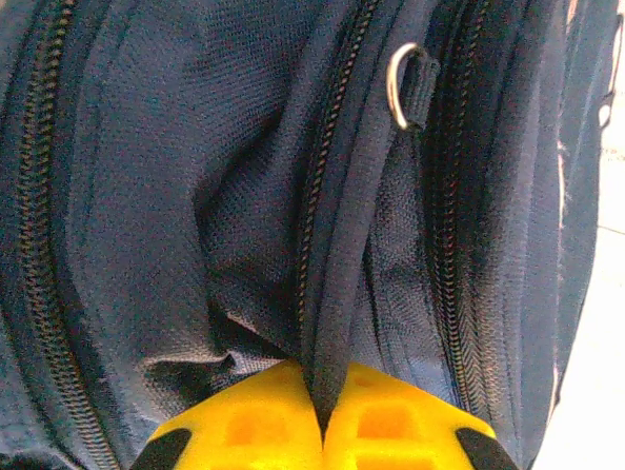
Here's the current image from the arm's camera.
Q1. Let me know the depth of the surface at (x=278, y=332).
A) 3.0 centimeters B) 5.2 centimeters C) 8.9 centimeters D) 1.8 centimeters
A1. C

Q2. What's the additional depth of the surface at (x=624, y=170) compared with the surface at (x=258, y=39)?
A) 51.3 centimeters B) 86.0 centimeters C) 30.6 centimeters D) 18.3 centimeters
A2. A

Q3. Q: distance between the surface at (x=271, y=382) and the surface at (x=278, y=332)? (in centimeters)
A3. 1.2 centimeters

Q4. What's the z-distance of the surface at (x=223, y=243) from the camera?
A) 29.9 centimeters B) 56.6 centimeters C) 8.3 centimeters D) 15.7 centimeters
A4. C

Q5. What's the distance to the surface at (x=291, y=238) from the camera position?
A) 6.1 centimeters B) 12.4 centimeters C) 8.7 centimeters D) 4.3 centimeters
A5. C

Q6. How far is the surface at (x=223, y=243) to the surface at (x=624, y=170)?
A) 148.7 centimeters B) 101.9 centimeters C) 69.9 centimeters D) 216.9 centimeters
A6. C

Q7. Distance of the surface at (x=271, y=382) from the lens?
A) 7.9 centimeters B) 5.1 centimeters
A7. A

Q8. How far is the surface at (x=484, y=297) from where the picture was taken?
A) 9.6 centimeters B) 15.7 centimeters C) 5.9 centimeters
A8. A

